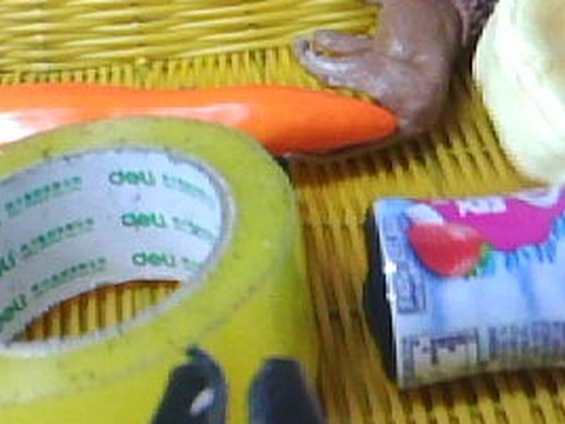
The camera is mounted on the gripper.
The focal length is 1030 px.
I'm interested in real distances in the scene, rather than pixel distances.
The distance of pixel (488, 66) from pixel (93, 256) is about 0.137 m.
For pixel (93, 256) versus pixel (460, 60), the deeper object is pixel (460, 60).
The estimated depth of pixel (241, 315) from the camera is 0.227 m.
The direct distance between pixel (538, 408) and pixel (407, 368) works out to 0.040 m.
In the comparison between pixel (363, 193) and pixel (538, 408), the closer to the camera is pixel (538, 408).
